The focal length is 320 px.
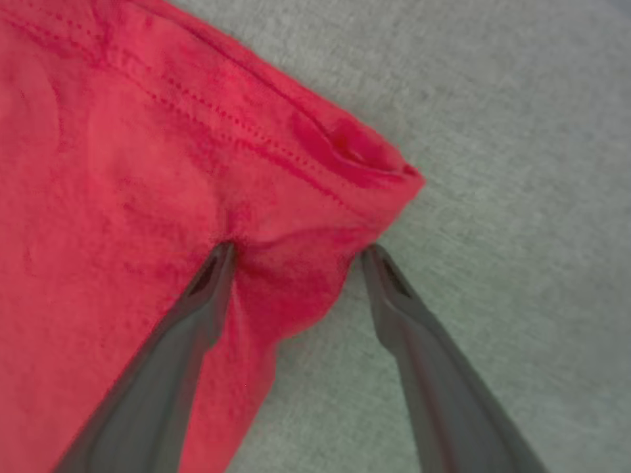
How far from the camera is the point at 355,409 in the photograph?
106mm

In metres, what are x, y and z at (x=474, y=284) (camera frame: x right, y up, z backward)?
(0.048, -0.014, -0.100)

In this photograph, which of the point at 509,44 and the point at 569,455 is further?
the point at 569,455

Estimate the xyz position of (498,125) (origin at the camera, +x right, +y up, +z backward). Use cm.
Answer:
(5.1, 3.1, -9.2)

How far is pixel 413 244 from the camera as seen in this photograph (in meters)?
0.10

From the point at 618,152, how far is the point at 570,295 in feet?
0.14

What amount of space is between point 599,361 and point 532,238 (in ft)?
0.16

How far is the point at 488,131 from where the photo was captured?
0.09 meters

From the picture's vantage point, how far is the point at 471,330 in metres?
0.10

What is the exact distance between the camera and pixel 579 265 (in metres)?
0.10

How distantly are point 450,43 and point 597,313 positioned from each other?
92 mm

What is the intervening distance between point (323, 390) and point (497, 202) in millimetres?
79

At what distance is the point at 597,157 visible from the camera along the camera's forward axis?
92 mm

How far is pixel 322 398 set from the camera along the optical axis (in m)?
0.10

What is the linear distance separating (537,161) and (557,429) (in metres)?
0.09

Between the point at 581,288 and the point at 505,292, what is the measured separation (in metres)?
0.02

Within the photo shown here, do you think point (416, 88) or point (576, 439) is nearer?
point (416, 88)

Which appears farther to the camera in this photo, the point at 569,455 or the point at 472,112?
the point at 569,455

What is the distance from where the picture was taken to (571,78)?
0.09 meters

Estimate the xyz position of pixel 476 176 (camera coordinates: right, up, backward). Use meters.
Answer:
(0.046, 0.017, -0.095)

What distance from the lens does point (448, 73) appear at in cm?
8.9
